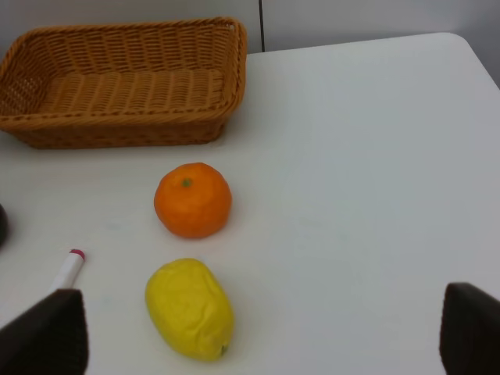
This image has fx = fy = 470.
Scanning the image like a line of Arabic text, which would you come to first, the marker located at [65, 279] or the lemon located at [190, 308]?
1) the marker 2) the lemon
2
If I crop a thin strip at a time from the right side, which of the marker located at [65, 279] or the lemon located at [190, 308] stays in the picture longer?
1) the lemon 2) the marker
2
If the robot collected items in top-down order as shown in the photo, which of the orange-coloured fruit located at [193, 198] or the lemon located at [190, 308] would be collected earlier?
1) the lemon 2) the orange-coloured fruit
2
